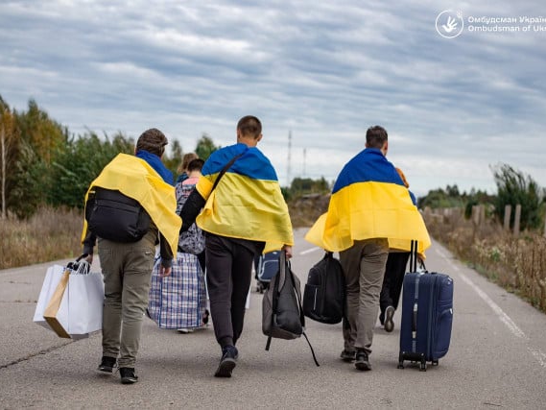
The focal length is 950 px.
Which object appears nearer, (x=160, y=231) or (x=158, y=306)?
(x=160, y=231)

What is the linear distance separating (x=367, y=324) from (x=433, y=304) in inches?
24.1

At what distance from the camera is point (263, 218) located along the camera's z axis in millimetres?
8133

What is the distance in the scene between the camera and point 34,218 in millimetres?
26090

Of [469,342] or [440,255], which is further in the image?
[440,255]

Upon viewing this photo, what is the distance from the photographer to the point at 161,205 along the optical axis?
737 centimetres

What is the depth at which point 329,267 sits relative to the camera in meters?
8.73

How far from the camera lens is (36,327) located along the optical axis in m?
9.93

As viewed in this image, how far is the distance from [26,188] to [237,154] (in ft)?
116

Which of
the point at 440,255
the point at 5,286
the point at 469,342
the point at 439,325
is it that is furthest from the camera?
the point at 440,255

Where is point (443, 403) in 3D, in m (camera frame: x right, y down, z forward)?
(1.25, 1.46, 6.94)

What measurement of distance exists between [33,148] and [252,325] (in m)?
35.3

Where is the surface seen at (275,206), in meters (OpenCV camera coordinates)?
(0.02, 0.02, 8.18)

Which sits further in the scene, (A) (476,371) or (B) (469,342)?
(B) (469,342)

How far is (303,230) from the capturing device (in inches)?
1896

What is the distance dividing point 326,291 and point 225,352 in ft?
4.66

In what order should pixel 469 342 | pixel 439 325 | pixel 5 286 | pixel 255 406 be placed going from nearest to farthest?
pixel 255 406
pixel 439 325
pixel 469 342
pixel 5 286

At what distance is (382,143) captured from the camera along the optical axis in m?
8.78

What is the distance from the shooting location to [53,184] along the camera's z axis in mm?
32465

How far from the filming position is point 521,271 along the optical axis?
17.8 meters

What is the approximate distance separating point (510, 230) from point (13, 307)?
2363 centimetres

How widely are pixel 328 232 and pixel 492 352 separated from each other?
86.2 inches

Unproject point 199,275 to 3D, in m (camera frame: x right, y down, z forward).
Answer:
(-0.74, 0.71, 9.52)
